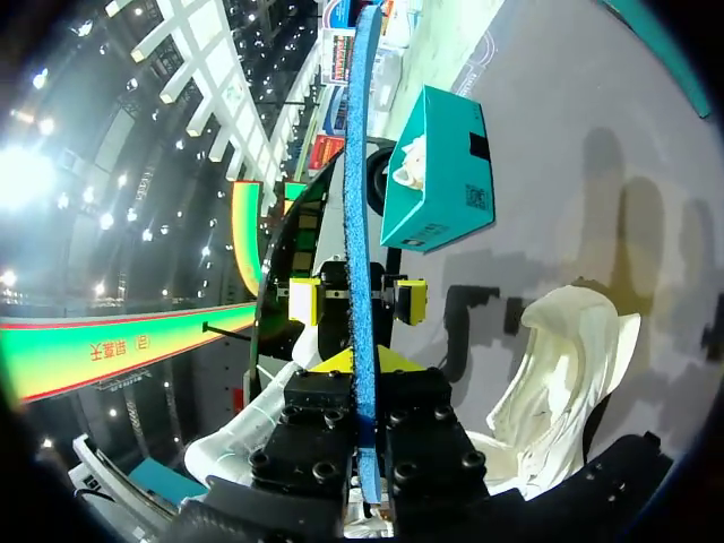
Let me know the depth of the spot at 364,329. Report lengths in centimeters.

7.6

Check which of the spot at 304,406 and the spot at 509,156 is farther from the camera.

spot at 509,156

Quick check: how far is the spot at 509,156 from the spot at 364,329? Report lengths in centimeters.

41.2

